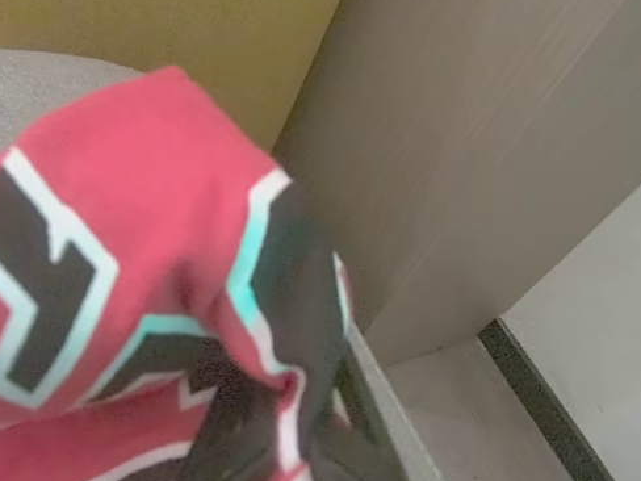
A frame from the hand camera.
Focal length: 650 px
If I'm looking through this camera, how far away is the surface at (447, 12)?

478 mm

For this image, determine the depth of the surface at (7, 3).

395 mm

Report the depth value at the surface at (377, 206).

580 mm

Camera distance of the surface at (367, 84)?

554 mm

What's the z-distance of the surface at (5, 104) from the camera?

293 mm

